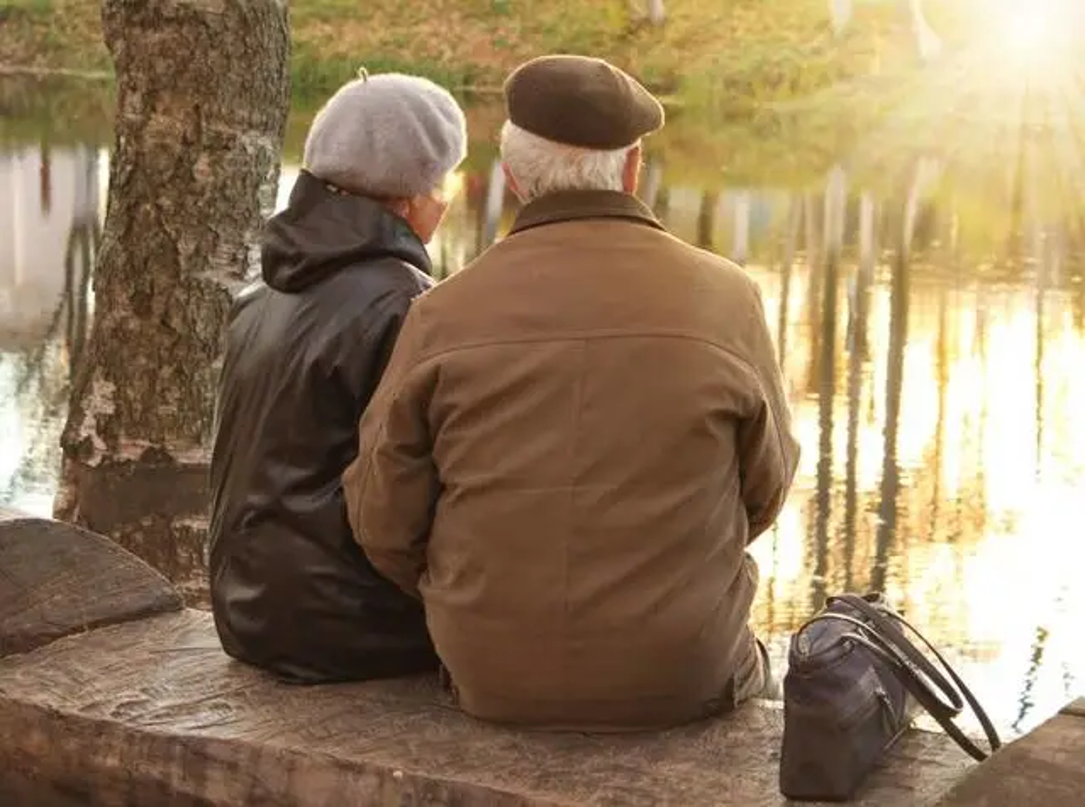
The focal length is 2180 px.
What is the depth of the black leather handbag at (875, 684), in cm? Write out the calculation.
Opposite edges: (781, 742), (1001, 742)
Actual size ≈ 31.6 cm
Apparent size = 1001 - 781 = 220 px
Distance from the camera = focal length · actual size / apparent size = 2180 · 31.6 / 220 = 313.1 cm
